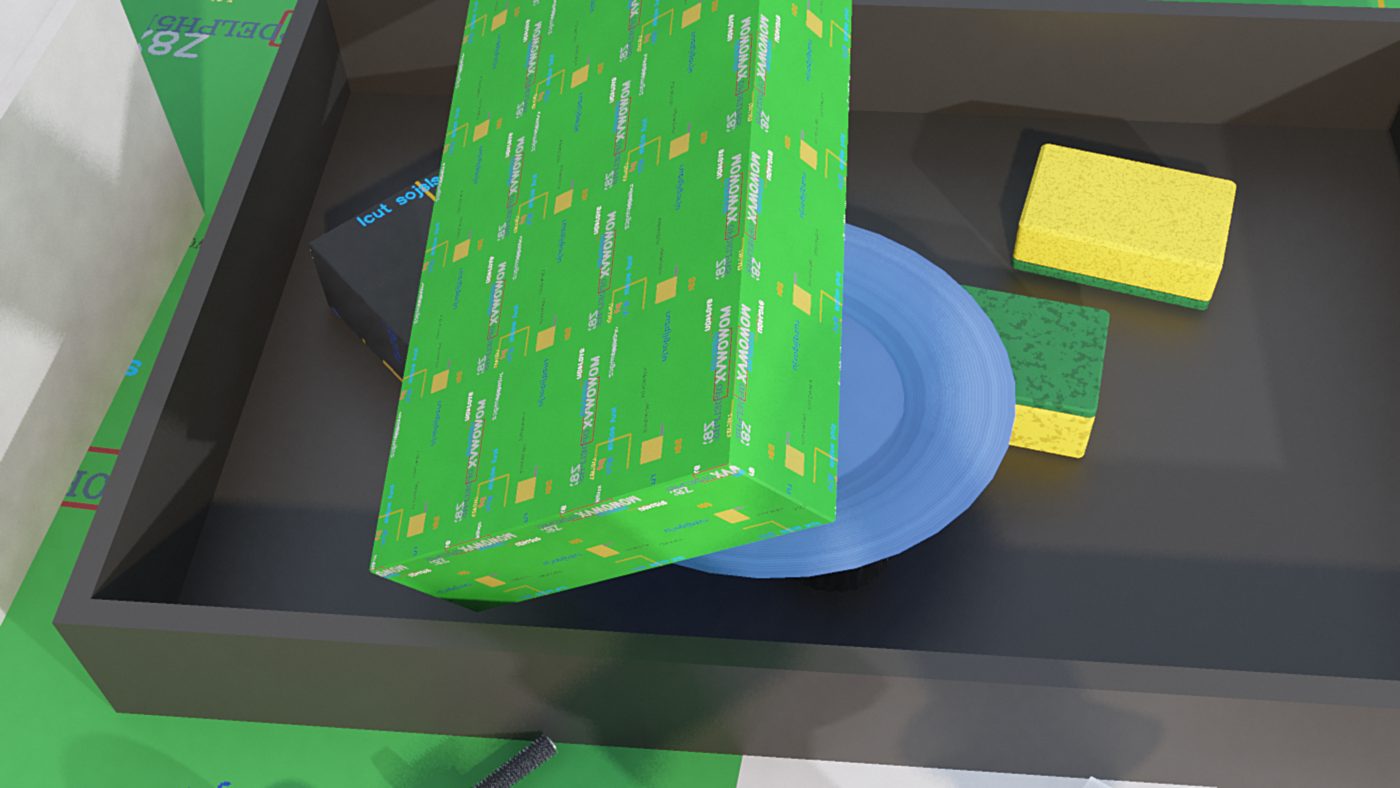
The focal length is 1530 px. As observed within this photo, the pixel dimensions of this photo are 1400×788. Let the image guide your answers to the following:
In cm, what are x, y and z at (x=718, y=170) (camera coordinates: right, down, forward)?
(0.6, -7.7, 52.7)

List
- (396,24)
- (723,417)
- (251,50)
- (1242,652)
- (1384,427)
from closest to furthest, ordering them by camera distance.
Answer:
(723,417) → (1242,652) → (1384,427) → (396,24) → (251,50)

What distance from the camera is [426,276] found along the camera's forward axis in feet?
2.08

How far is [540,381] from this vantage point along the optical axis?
550mm

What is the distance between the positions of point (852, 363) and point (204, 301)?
0.29m

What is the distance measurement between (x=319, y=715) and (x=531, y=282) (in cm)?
20.1

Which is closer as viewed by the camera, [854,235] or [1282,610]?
[1282,610]

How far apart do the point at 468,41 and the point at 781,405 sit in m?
0.28

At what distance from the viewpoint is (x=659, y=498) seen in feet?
1.62

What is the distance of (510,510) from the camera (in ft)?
1.75

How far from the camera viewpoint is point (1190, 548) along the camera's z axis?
0.67 meters

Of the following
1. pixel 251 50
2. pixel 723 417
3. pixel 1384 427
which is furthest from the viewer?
pixel 251 50

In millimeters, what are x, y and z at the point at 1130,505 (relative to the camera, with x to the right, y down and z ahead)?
(193, 50, 686)

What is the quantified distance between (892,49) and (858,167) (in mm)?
65

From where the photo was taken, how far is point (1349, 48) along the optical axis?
0.79 metres

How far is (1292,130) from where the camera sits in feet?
2.73

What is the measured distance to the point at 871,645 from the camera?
2.117ft

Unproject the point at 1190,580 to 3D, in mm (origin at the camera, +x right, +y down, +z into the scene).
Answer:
(212, 81, 661)

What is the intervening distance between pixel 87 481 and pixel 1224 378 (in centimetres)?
53.8

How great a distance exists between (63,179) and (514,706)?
0.31m

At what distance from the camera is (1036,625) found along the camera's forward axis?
0.65 m

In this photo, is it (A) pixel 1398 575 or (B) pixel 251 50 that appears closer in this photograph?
(A) pixel 1398 575
